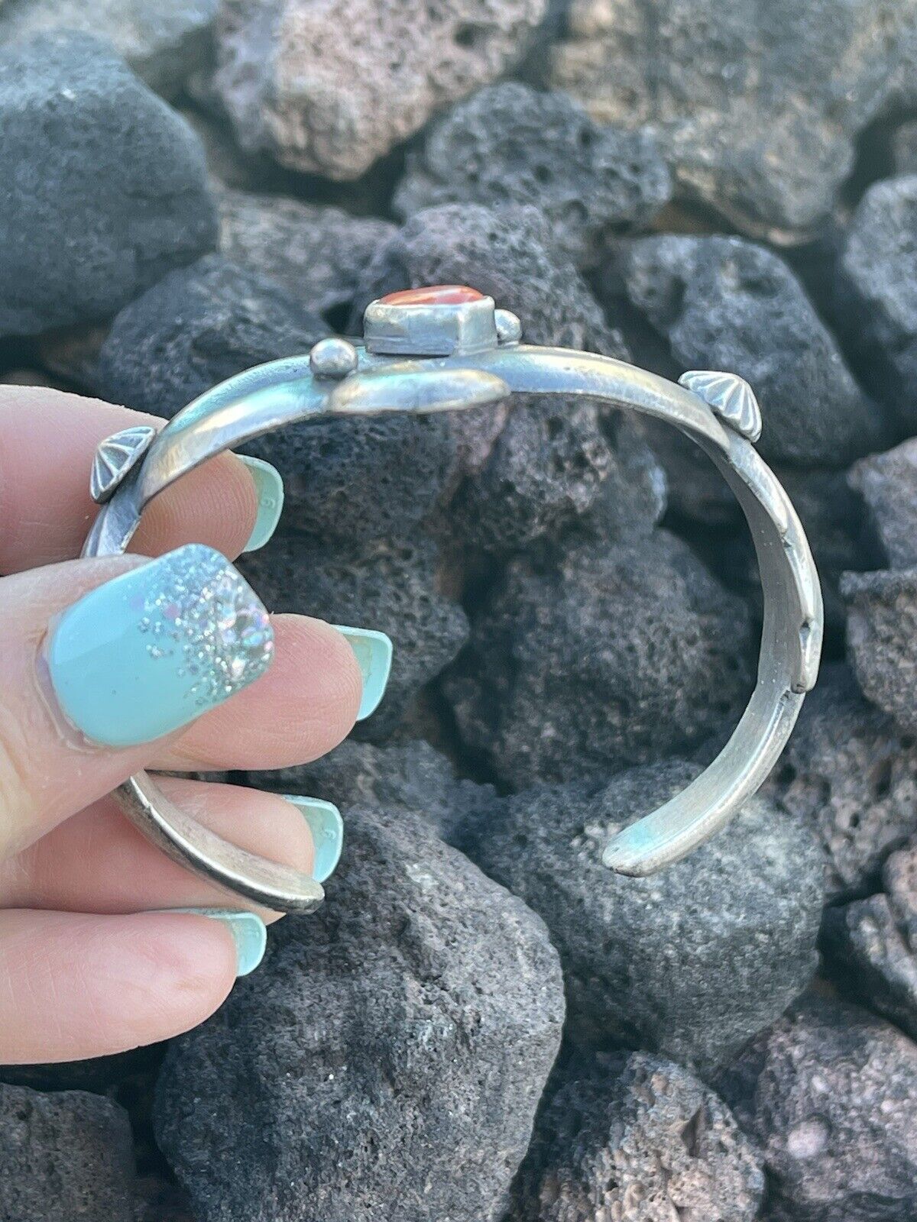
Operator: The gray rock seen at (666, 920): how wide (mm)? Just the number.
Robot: 36
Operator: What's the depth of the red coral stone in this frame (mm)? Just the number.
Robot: 146
